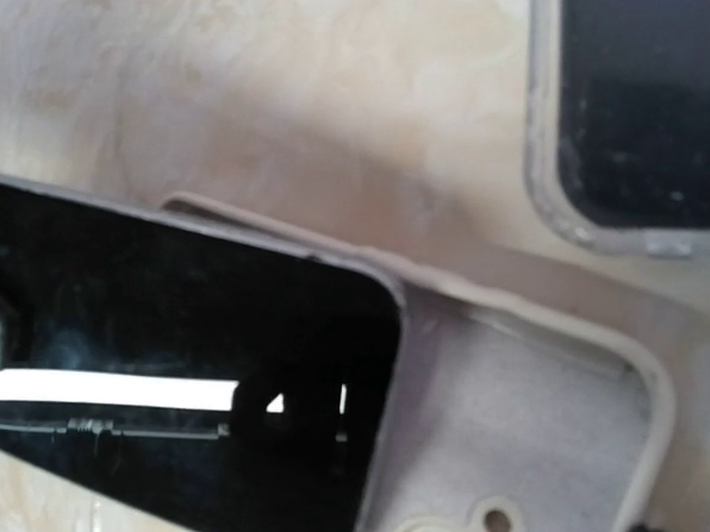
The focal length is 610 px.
(1) How much farther than the point at (633, 0) is the point at (452, 431) from the camera, in centimeters?
Solution: The point at (452, 431) sits 2.5cm further back.
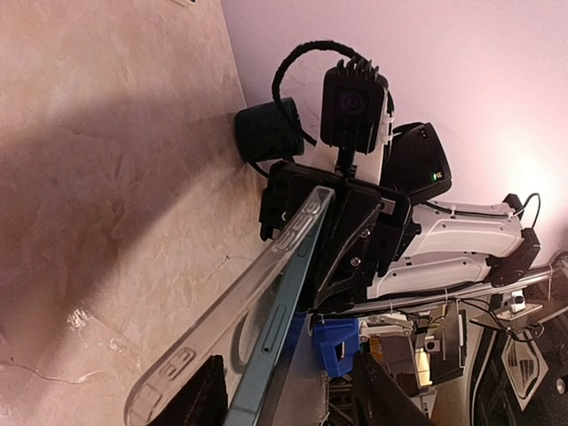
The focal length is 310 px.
(2) How much farther than the point at (243, 177) is the point at (534, 142) from the camera, in centimeters?
Solution: The point at (534, 142) sits 7.7cm further back.
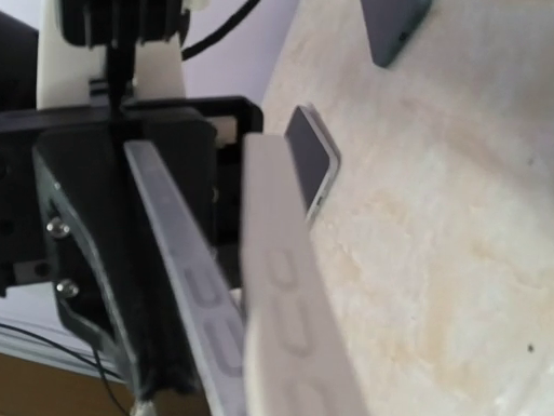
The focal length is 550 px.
(3) How much farther than the point at (551, 400) is the point at (12, 378) from the camera, in centimeters?
Solution: The point at (12, 378) sits 143.9cm further back.
